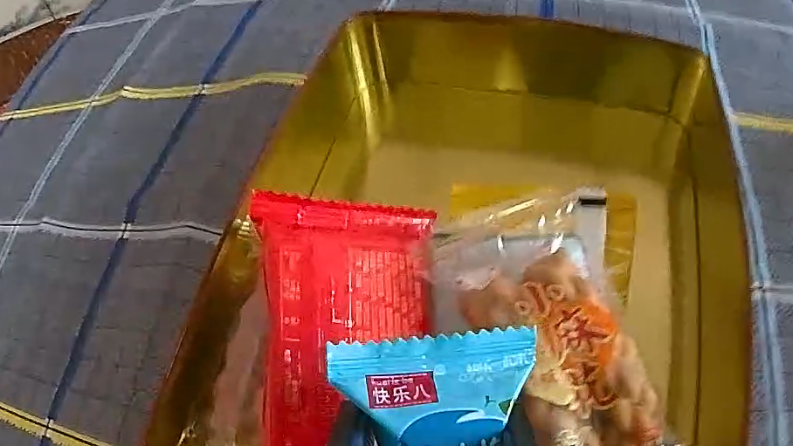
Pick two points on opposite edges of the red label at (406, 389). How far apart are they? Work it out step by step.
Physical size: about 1.3 cm
Edge pixels: (368, 392), (434, 387)
Size in the image = sqrt((434 - 368)^2 + (392 - 387)^2) = 66 px
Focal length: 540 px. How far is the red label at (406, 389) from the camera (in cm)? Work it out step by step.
Depth = focal length * physical size / size in the image = 540 * 1.3 / 66 = 10.6 cm
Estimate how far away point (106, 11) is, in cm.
38.7
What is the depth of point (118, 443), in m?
0.191
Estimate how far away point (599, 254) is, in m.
0.191
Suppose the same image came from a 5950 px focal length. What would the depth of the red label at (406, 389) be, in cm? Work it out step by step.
Depth = focal length * physical size / size in the image = 5950 * 1.3 / 66 = 117.2 cm
